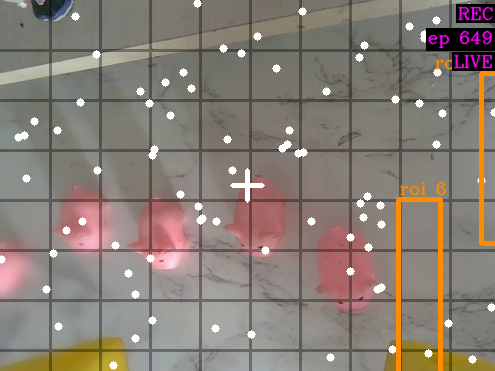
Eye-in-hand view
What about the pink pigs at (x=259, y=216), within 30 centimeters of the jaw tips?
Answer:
Yep.
